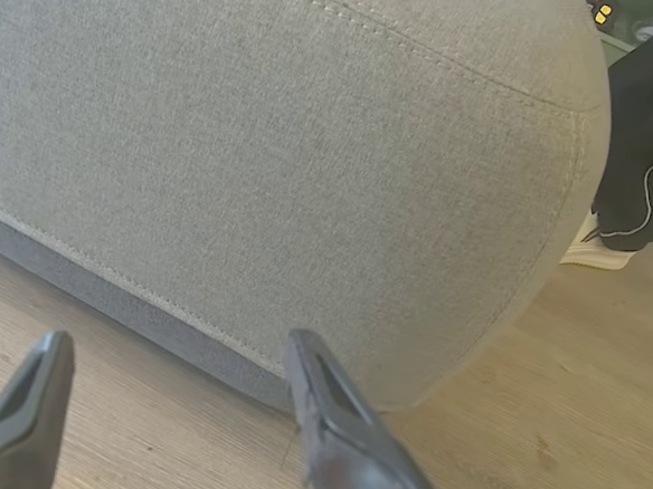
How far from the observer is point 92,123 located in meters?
0.317

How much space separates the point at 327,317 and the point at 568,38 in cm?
20.3

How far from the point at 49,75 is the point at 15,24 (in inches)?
1.37

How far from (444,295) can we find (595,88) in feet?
0.449

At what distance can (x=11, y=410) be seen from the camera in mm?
73

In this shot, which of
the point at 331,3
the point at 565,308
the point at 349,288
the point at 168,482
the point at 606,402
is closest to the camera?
the point at 331,3

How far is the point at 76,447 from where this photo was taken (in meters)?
0.396

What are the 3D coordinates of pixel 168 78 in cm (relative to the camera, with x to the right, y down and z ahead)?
(-8.6, -9.1, 29.4)

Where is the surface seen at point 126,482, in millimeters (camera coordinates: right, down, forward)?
(-152, 187, 395)

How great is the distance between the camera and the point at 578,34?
0.352m

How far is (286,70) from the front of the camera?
28.6 cm

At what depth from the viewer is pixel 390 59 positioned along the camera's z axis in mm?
285

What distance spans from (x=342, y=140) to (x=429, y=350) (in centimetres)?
15.0

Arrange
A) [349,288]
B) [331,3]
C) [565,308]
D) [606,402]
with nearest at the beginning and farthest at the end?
[331,3] < [349,288] < [606,402] < [565,308]

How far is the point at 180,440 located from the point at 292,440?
105 millimetres

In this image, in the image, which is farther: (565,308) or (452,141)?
(565,308)

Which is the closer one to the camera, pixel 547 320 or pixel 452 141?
pixel 452 141

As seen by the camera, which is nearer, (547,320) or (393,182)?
(393,182)

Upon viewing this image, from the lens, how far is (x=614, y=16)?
1.563 m

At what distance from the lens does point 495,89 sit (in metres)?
0.294

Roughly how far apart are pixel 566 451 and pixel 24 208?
0.617 meters

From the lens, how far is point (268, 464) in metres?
0.467

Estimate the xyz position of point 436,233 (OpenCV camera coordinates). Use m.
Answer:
(0.056, -0.005, 0.310)
